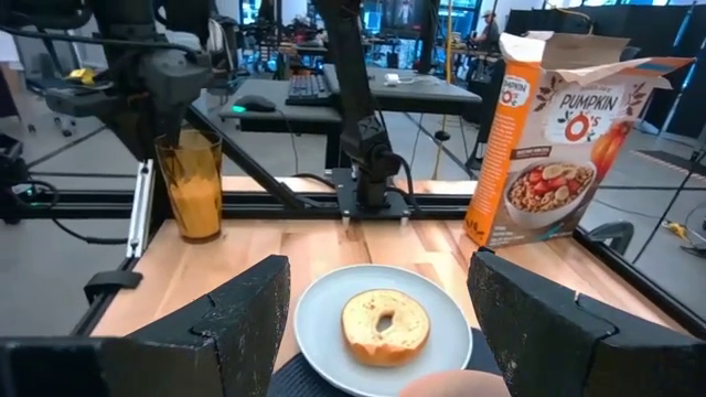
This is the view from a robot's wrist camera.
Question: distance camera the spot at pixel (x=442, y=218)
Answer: 673 millimeters

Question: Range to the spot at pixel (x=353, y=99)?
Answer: 556 millimeters

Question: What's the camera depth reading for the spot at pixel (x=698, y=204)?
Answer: 2810 millimeters

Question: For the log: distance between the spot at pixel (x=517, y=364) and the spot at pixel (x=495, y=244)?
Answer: 549 millimeters

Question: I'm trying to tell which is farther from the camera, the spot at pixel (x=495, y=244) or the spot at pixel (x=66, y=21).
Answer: The spot at pixel (x=495, y=244)

